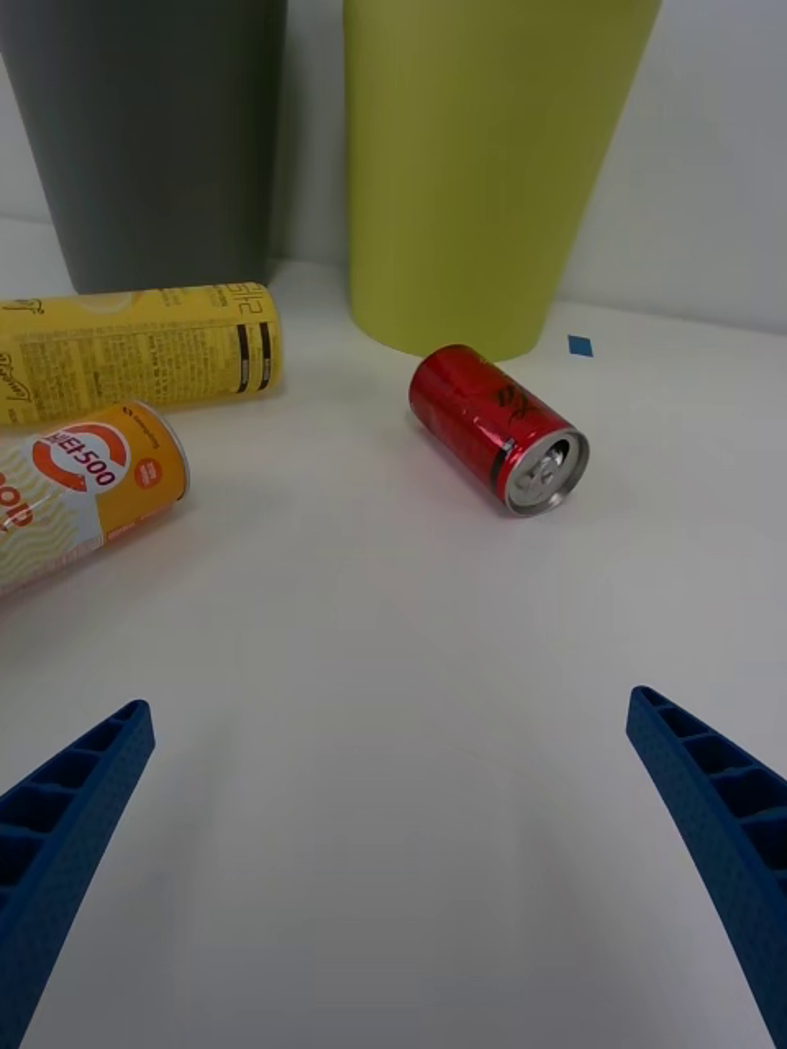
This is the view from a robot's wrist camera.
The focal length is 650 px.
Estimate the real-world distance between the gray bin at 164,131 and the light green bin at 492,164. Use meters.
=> 0.209
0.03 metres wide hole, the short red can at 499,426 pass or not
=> No.
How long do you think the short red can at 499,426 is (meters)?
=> 0.111
